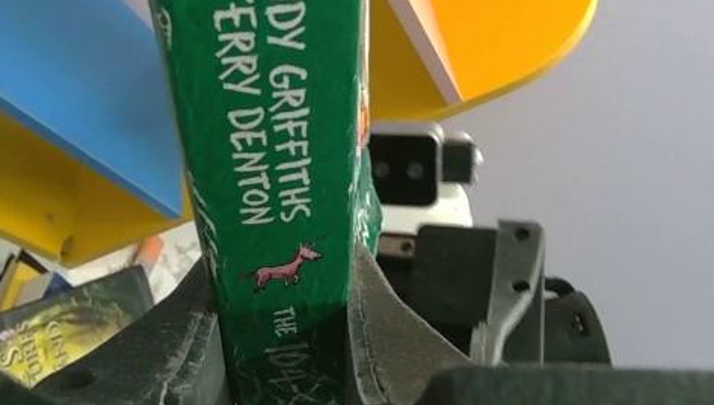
Seen from the camera, the point at column 136, row 207 lies at a depth of 60.6 cm.
The point at column 394, row 380 has a depth from the camera of 7.5 cm.
The point at column 521, row 227 sits 30.6 cm from the camera.
In terms of distance to the camera, between the point at column 340, row 224 and the point at column 273, row 2 the larger belongs to the point at column 340, row 224.
From where the picture was taken, the point at column 175, row 352 is about 8.5 cm away.
The z-distance from the camera to the point at column 206, row 241 is 9.4 cm.
Taking depth into account, the point at column 273, row 2 and the point at column 206, row 241 are 4.0 cm apart.
